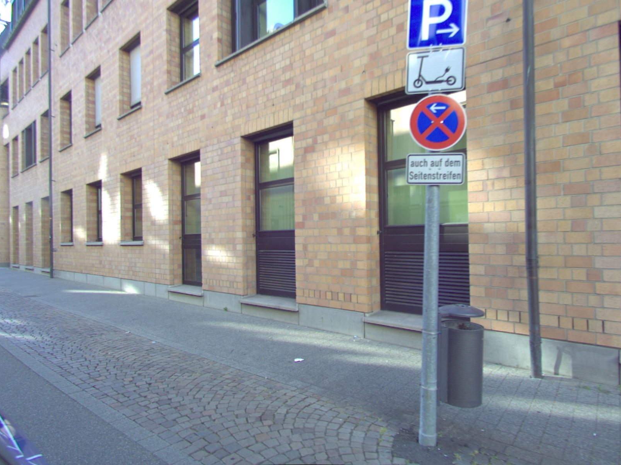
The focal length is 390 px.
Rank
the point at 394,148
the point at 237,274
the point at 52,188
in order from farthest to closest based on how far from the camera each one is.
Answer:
the point at 52,188, the point at 237,274, the point at 394,148

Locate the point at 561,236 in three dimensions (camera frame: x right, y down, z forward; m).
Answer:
(2.64, 0.04, 4.07)

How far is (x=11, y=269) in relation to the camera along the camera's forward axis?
22.0 metres

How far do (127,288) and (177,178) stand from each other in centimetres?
387

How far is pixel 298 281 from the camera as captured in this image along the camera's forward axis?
21.7ft

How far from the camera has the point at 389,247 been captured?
587 cm

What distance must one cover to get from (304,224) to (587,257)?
393cm

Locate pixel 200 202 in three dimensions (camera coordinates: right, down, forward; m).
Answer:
(-2.97, -0.77, 10.42)

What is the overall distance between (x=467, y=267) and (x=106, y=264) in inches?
447

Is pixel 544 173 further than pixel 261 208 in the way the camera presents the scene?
No

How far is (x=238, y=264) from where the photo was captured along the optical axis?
7806mm

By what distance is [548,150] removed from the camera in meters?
4.17

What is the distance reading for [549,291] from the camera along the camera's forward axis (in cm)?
415

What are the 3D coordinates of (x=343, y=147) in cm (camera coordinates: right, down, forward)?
(52, -129, 603)

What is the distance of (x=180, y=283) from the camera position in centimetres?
995

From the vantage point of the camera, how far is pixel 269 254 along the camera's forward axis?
7.72 meters

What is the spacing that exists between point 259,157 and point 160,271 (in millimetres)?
4299

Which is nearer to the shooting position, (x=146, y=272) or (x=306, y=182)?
(x=306, y=182)

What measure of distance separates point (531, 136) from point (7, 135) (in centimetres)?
2789

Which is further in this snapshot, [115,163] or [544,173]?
[115,163]

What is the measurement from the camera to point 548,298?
162 inches

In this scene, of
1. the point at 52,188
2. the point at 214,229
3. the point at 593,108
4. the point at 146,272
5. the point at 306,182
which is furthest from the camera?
the point at 52,188

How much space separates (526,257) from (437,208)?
5.04 ft
